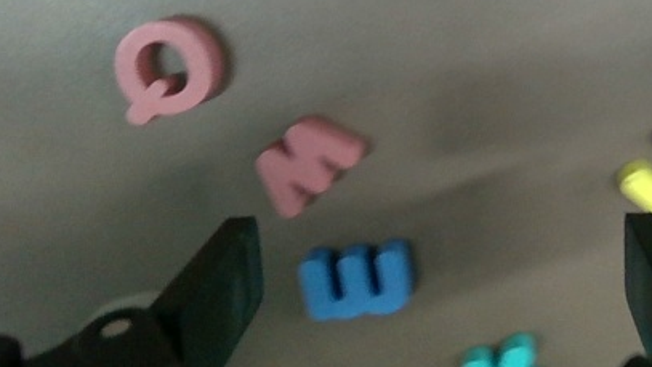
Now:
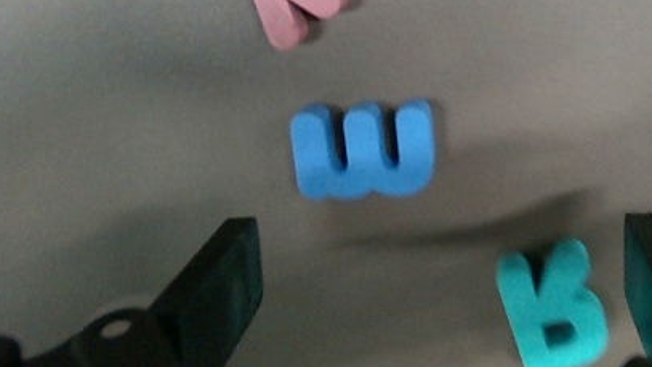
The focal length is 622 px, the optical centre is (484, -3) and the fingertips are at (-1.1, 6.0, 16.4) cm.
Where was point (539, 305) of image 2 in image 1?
out of view
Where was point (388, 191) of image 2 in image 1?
[376, 310]
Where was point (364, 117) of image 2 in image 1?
[353, 258]
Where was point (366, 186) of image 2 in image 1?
[358, 308]
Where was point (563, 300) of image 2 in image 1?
out of view
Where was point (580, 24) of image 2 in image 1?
[510, 180]
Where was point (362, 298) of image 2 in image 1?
out of view
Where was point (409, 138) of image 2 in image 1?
[389, 269]
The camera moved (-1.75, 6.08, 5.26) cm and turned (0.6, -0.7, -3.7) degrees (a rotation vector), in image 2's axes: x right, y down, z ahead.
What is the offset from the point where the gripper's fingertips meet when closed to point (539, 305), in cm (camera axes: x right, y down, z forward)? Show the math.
In image 1: out of view, so can't triangulate
Estimated depth ≈ 17.0 cm
Right of the camera = (x - centre x) × depth / focal length = (539 - 484) × 17.0 / 622 = 1.5 cm
Down from the camera = (y - centre y) × depth / focal length = (305 - (-3)) × 17.0 / 622 = 8.4 cm
From the fingertips = (right, down, depth) - fingertips = (1.5, 8.4, 17.0) - (-1.1, 6.0, 16.4) = (2.6, 2.4, 0.6) cm
If I closed now, would that point be between the fingertips? no
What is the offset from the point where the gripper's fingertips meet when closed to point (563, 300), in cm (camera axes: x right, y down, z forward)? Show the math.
In image 1: out of view, so can't triangulate
Estimated depth ≈ 17.0 cm
Right of the camera = (x - centre x) × depth / focal length = (563 - 484) × 17.0 / 622 = 2.2 cm
Down from the camera = (y - centre y) × depth / focal length = (300 - (-3)) × 17.0 / 622 = 8.3 cm
From the fingertips = (right, down, depth) - fingertips = (2.2, 8.3, 17.0) - (-1.1, 6.0, 16.4) = (3.3, 2.3, 0.6) cm
If I closed now, would that point be between the fingertips? no
